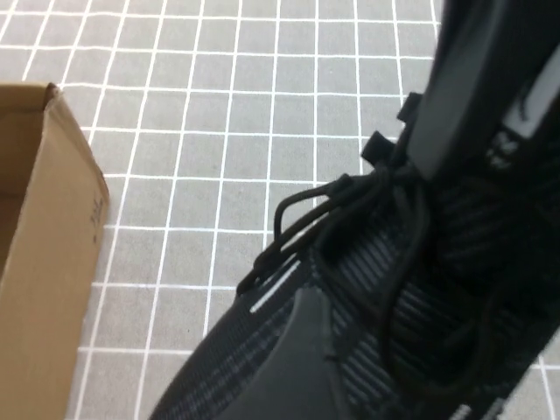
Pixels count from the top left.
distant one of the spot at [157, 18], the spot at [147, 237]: The spot at [157, 18]
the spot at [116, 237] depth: 0.42 m
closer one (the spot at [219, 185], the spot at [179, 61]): The spot at [219, 185]
